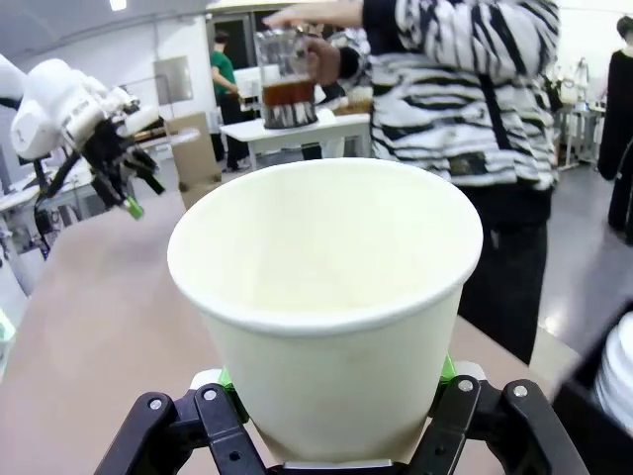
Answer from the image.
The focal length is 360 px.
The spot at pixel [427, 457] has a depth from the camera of 78mm.
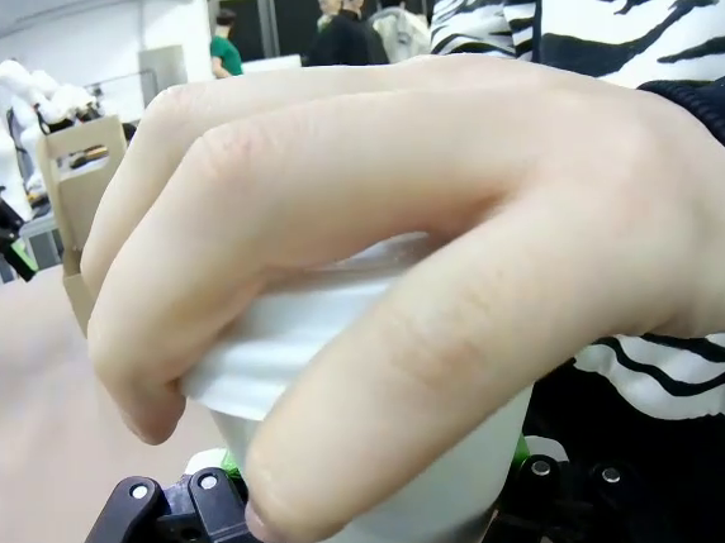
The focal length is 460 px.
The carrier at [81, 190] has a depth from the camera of 420mm.
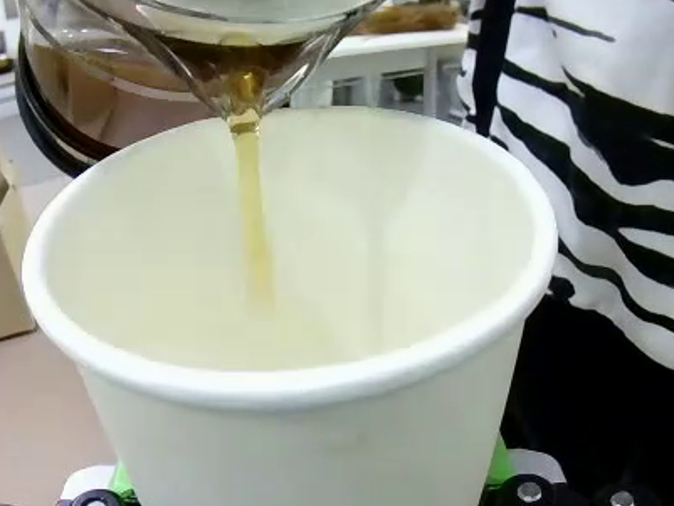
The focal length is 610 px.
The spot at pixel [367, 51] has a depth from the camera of 1573mm.
